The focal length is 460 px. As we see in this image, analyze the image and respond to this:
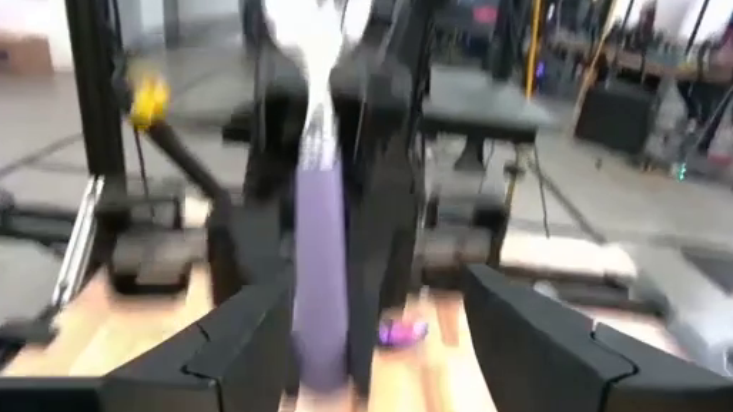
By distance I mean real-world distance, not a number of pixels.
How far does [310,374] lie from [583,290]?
0.601 meters

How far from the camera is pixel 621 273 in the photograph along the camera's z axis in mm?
683

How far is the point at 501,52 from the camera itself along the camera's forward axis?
127.3 centimetres

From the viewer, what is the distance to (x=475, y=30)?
90.3 cm

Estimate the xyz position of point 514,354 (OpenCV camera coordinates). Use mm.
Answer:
(27, 27, 85)

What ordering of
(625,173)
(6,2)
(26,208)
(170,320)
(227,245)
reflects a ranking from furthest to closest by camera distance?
(6,2), (625,173), (26,208), (170,320), (227,245)

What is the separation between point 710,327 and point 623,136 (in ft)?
13.666

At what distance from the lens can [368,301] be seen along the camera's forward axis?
163mm

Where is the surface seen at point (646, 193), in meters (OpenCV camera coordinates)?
(2.031, -0.094, 3.448)

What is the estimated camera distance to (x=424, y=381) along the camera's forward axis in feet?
1.551

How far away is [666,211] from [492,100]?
268.7cm

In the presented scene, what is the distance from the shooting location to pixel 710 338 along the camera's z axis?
1.667 ft

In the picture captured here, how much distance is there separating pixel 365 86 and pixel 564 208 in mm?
3100

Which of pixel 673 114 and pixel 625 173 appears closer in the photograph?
pixel 625 173

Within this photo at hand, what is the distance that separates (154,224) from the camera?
0.668 ft

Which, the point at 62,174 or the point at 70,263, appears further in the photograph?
the point at 62,174

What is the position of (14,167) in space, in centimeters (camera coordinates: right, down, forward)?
(-211.9, -23.2, 265.1)

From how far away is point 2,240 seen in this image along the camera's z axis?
0.591 m

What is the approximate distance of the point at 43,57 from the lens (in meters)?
4.291

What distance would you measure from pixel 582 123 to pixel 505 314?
4.816m

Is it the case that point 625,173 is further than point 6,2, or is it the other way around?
point 6,2

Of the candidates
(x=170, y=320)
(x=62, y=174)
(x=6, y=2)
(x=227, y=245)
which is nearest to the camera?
(x=227, y=245)

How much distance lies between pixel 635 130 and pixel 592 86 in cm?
56.4
